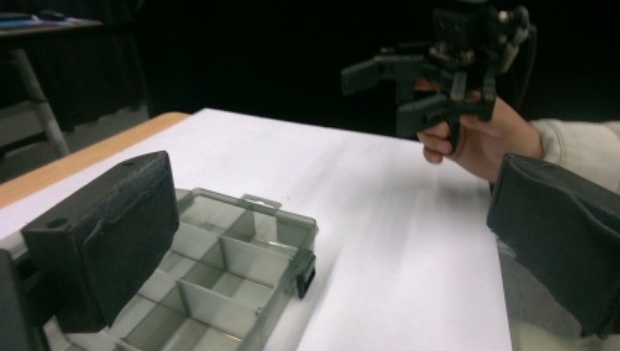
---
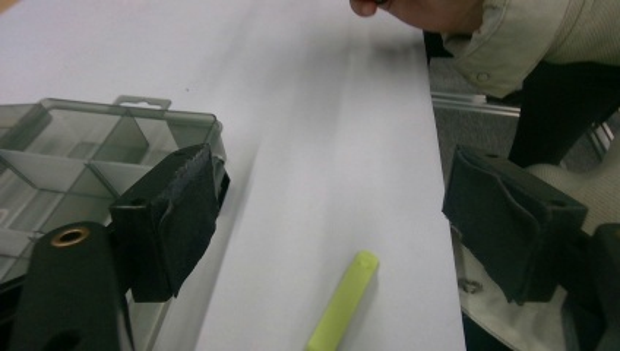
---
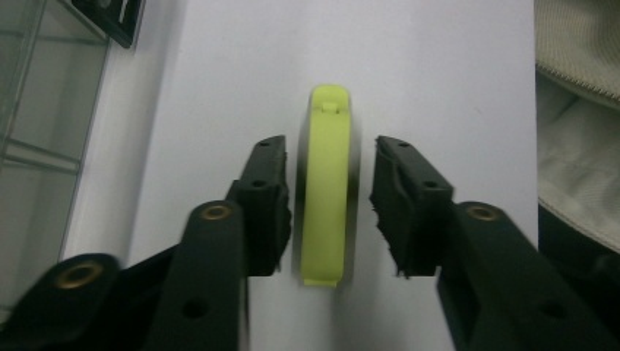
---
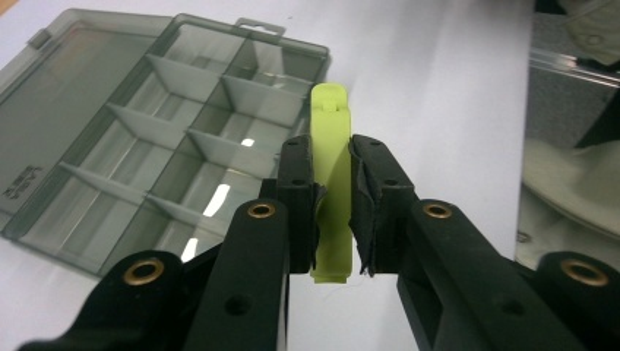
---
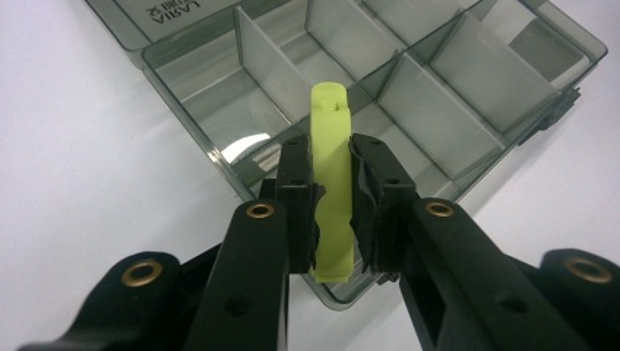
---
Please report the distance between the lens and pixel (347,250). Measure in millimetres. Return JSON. {"estimate_mm": 98}
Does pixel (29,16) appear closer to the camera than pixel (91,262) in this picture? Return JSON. {"estimate": false}
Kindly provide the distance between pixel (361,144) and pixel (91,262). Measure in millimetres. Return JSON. {"estimate_mm": 127}
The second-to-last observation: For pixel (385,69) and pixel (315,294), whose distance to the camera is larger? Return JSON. {"estimate": "pixel (385,69)"}
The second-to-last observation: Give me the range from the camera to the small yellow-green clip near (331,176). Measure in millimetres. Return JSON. {"estimate_mm": 96}
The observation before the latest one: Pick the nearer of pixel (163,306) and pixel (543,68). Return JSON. {"estimate": "pixel (163,306)"}
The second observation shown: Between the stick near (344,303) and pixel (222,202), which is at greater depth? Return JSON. {"estimate": "pixel (222,202)"}
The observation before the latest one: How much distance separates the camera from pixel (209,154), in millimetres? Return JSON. {"estimate_mm": 223}
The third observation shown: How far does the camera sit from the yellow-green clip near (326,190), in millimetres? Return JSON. {"estimate_mm": 90}
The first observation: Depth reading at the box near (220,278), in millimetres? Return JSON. {"estimate_mm": 263}
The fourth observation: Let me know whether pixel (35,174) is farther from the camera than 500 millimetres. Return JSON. {"estimate": false}
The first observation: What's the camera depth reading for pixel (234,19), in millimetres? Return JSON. {"estimate_mm": 1068}
